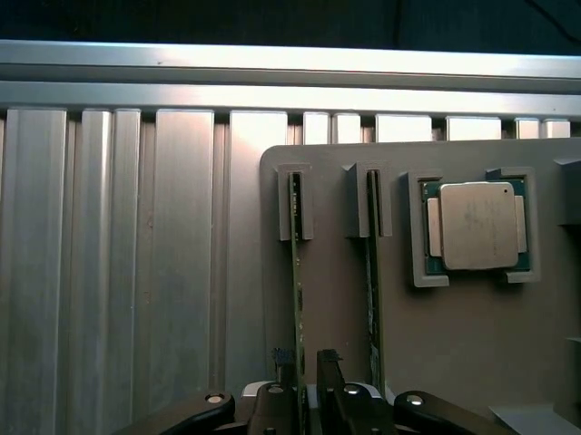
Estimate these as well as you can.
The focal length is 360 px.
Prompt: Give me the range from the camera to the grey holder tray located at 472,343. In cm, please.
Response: 18.5 centimeters.

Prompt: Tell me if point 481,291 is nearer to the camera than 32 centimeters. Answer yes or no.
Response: Yes.

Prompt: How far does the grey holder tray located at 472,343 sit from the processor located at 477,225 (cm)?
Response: 6.3 centimeters.

